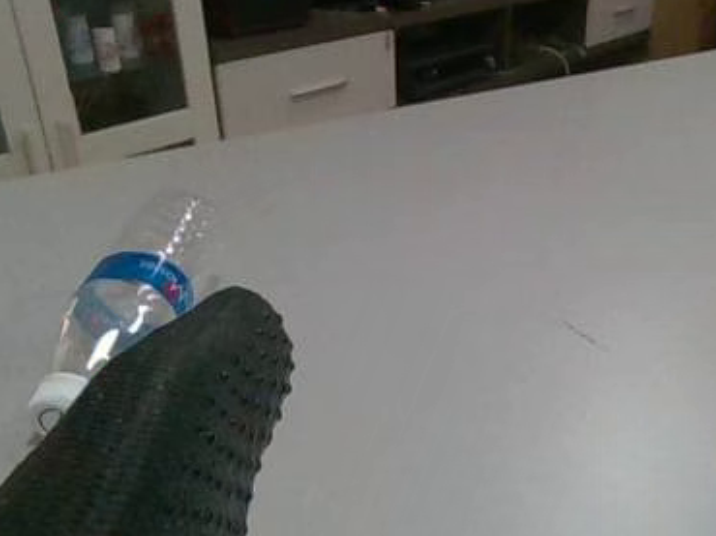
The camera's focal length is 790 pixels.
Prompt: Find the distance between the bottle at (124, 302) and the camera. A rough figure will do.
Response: 15 inches.

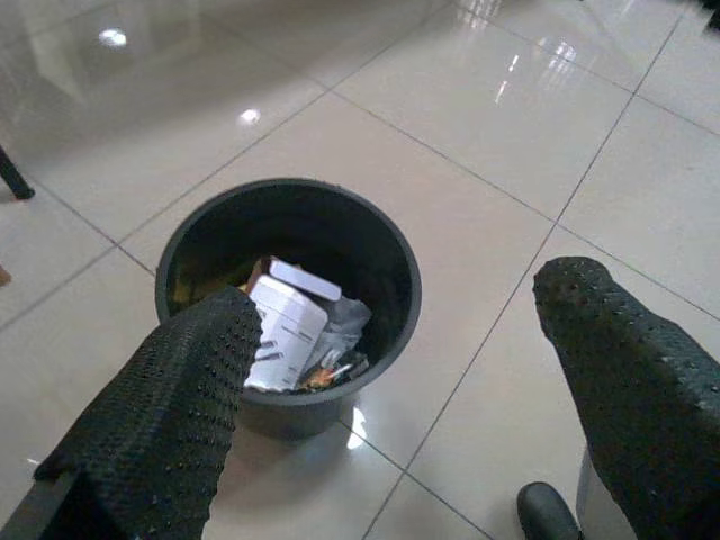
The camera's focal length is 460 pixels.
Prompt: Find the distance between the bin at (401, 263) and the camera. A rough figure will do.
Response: 19 inches.

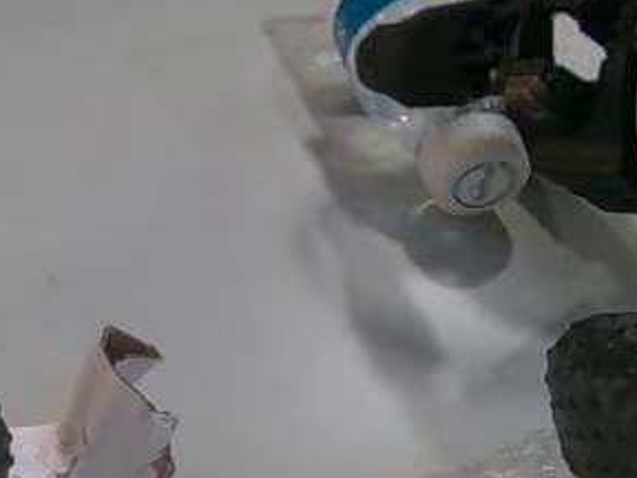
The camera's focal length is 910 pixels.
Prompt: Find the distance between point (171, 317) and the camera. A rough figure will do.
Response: 10 inches.

